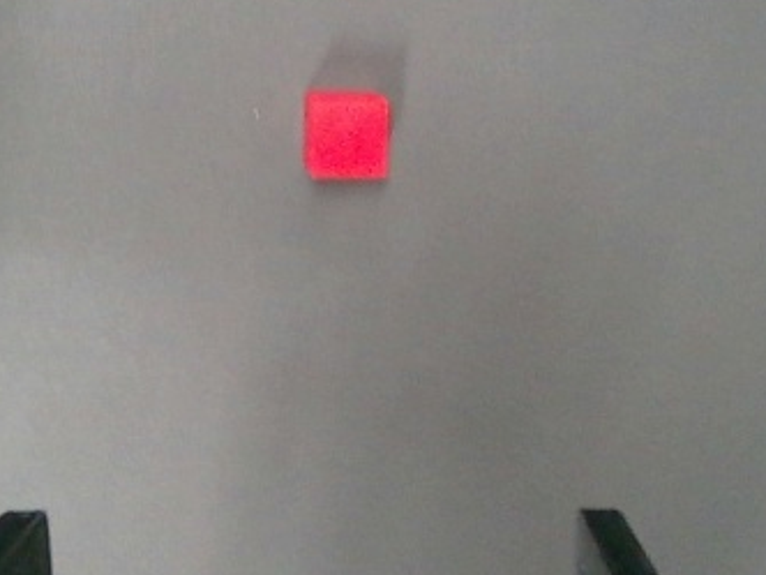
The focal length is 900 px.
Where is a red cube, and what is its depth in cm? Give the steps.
Location: (344, 132)
Edge pixels: (347, 93), (347, 178)
Apparent size = 178 - 93 = 85 px
Actual size: about 3.9 cm
Distance from the camera = focal length * actual size / apparent size = 900 * 3.9 / 85 = 41.3 cm
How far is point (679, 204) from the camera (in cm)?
47.5
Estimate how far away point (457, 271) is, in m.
0.467
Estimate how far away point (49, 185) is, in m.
0.425
